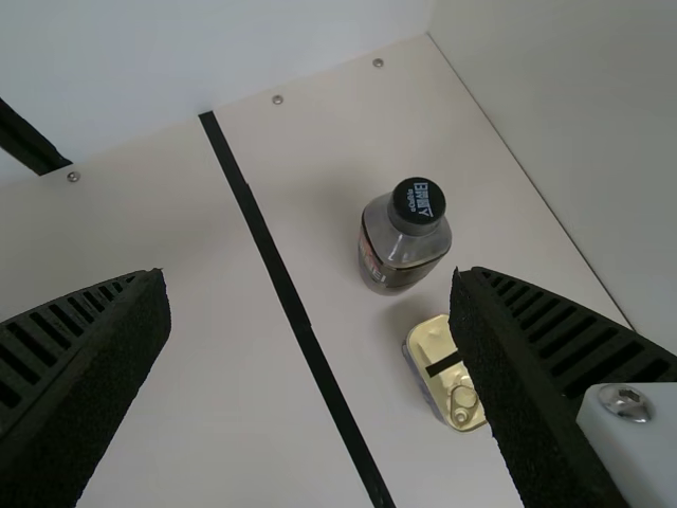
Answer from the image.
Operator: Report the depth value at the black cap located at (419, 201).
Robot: About 292 millimeters.
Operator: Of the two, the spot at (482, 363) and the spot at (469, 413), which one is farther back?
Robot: The spot at (469, 413).
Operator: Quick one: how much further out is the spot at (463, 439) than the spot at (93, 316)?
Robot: About 303 millimeters.
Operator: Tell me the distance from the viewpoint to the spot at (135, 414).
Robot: About 395 millimeters.
